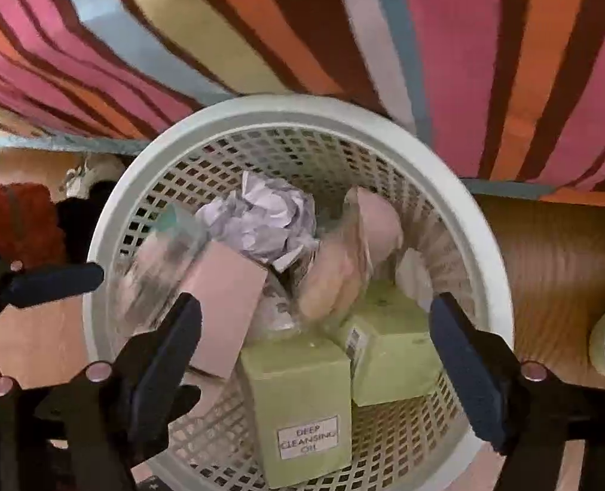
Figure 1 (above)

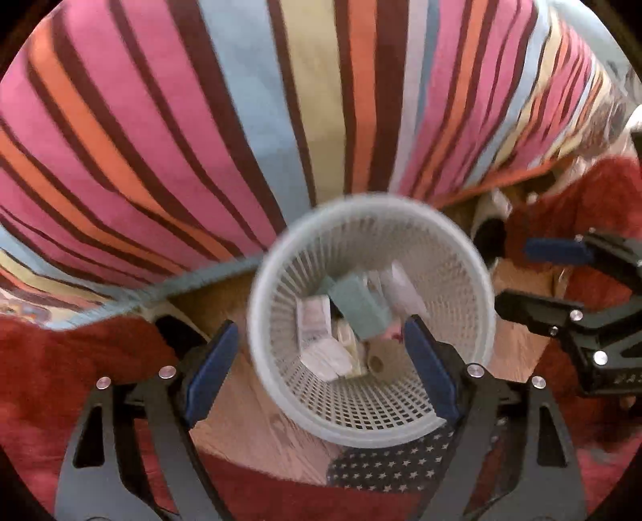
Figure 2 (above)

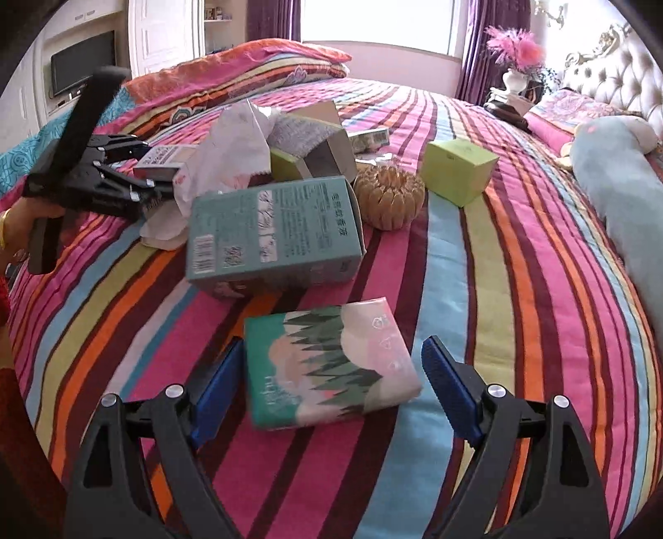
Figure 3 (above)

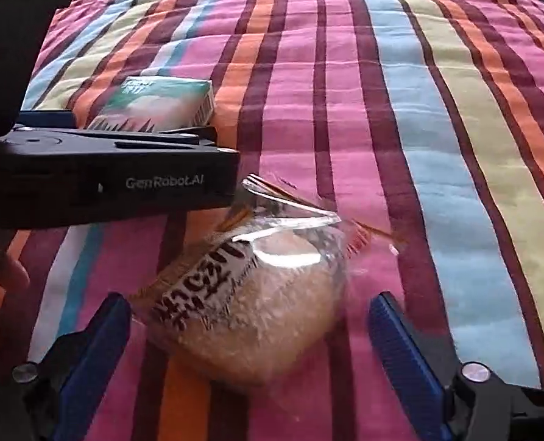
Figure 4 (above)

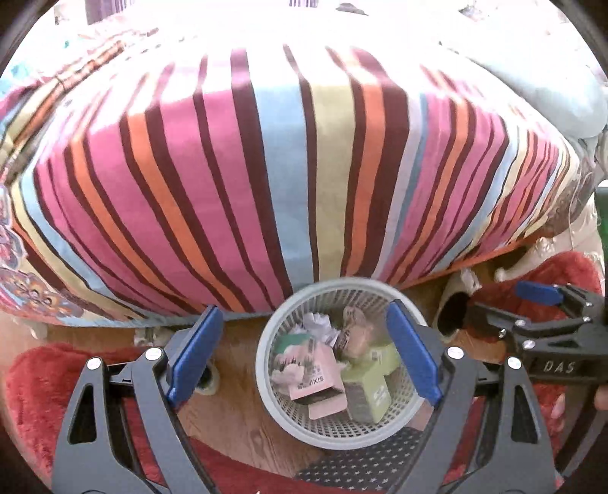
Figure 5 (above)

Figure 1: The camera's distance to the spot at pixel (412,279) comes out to 24 cm.
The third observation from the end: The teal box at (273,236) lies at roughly 11 cm from the camera.
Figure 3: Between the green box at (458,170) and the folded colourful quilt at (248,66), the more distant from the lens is the folded colourful quilt.
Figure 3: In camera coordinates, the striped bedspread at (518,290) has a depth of 16 cm.
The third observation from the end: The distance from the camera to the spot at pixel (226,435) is 9 cm.
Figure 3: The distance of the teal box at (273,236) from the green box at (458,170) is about 19 cm.
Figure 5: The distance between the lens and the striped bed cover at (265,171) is 17 cm.
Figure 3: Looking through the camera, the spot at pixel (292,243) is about 11 cm away.
